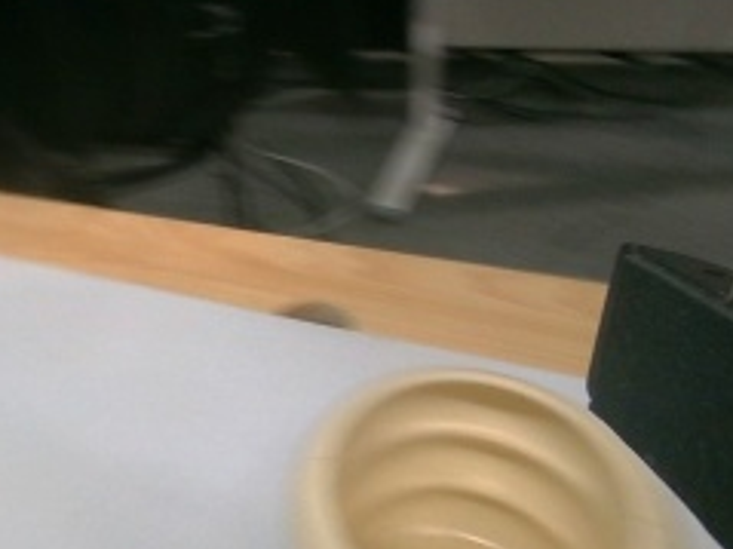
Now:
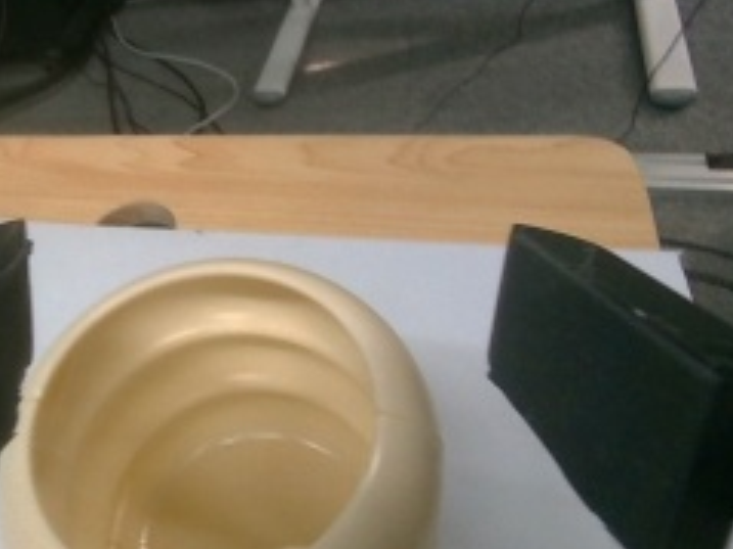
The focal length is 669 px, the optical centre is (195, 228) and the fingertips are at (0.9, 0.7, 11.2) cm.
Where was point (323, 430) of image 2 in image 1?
[529, 546]
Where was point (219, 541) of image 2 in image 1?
out of view
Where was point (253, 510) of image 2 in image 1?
out of view
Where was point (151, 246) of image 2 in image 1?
[346, 344]
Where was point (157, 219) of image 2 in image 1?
[340, 320]
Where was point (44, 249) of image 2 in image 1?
[237, 331]
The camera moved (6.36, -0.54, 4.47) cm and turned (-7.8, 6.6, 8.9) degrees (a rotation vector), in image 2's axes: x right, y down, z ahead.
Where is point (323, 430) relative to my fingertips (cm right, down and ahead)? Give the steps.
In image 1: (529, 546)
Lens distortion: small
Without the rotation = (529, 546) rotated by (7.8, -6.6, -8.9) degrees = (458, 385)
Parallax in x = 458 - 323 = 135 px
Pixels from centre = 458 - 195 = 263 px
Depth = (focal length · move right - pixels from centre · move ahead) / parallax = (669 · 6.36 - 263 · 4.47) / 135 = (4254.84 - 1175.61) / 135 = 3079.23 / 135 = 22.8 cm
Right of the camera = (x - centre x) · depth / focal length = (323 - 195) · 22.8 / 669 = 4.4 cm
Down from the camera = (y - centre y) · depth / focal length = (430 - 228) · 22.8 / 669 = 6.9 cm
From the fingertips = (right, down, depth) - fingertips = (4.4, 6.9, 22.8) - (0.9, 0.7, 11.2) = (3.5, 6.2, 11.6) cm
If I closed now, would that point be between the fingertips? no
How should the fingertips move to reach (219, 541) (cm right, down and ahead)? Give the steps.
In image 1: out of view, so can't triangulate
Depth by eye ≈ 22.2 cm
Right of the camera = (x - centre x) · depth / focal length = (219 - 195) · 22.2 / 669 = 0.8 cm
Down from the camera = (y - centre y) · depth / focal length = (541 - 228) · 22.2 / 669 = 10.4 cm
From the fingertips = (right, down, depth) - fingertips = (0.8, 10.4, 22.2) - (0.9, 0.7, 11.2) = (-0.1, 9.7, 11.0) cm
If I closed now, would that point be between the fingertips? no
